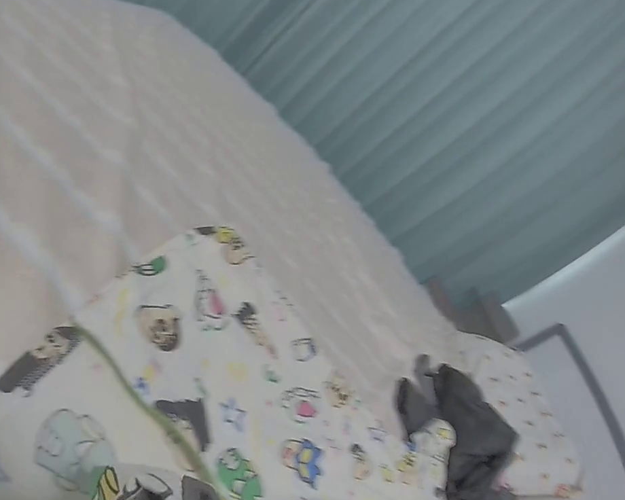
Q1. Is pixel (196, 457) in excess of 430 millimeters from the lens? True or false?
A1. false

Q2. Is pixel (431, 62) in excess of 2100 millimeters from the lens? True or false?
A2. false

Q3. Is pixel (405, 115) in excess of 2000 millimeters from the lens? True or false?
A3. false

Q4. Is pixel (162, 350) in excess of 100 millimeters from the lens? True or false?
A4. true

Q5. Is pixel (72, 222) in excess of 410 millimeters from the lens? True or false?
A5. false

Q6. Is pixel (293, 318) in excess of 230 millimeters from the lens? True or false?
A6. true

Q7. What is the depth value of pixel (475, 432)? No need to be exact. Reply in plain English.
A7. Close to 564 millimeters.

